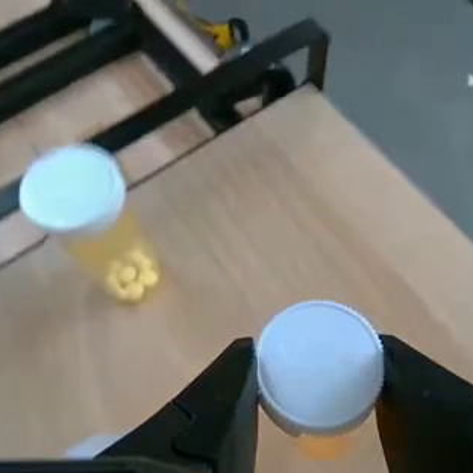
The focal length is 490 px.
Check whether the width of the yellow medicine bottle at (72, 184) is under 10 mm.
no
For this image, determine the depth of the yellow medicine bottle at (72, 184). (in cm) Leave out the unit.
12.9
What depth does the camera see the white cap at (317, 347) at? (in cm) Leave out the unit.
10.0
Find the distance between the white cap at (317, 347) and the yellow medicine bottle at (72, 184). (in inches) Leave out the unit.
3.1
